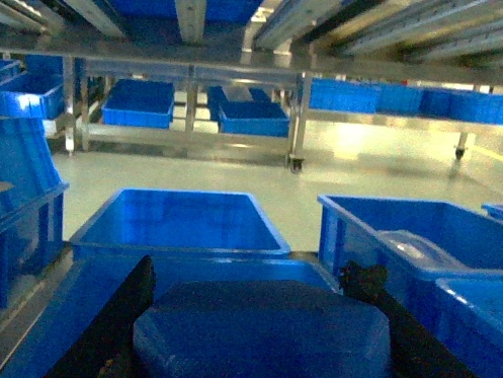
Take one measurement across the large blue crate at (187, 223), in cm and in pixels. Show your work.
Physical size ~ 32.2 cm
Endpoints: (85, 223), (271, 223)
Size in pixels = 271 - 85 = 186 px
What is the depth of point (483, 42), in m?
0.62
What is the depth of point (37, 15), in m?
0.75
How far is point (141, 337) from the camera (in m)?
0.07
